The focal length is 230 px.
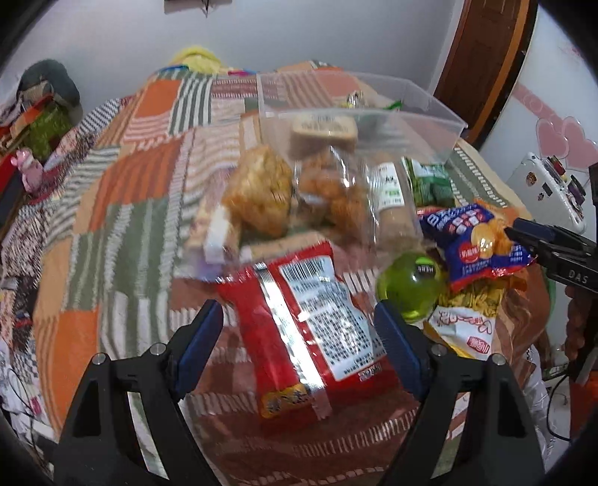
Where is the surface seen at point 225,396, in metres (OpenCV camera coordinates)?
(-0.048, 0.100, 0.119)

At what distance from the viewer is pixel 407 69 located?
144.1cm

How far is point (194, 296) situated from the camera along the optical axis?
6.49 inches

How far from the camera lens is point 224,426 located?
10.6 centimetres

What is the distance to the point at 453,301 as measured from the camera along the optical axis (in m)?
0.134

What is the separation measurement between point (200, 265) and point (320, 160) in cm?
12.8

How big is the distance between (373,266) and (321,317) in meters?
0.073

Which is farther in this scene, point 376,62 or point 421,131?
point 376,62

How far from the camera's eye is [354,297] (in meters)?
0.162

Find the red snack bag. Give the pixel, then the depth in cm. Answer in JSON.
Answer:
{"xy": [305, 329], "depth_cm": 12.3}

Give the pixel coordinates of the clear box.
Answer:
(374,108)

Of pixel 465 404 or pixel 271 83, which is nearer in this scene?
pixel 465 404

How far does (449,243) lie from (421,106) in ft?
0.859

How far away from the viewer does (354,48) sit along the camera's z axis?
1222 mm

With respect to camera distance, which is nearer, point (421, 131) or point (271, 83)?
point (421, 131)

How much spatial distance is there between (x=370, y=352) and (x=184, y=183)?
26.0 centimetres

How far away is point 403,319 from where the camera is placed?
0.092 metres

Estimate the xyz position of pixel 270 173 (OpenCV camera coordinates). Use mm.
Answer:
(-24, -56, 181)

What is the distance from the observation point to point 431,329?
4.98 inches
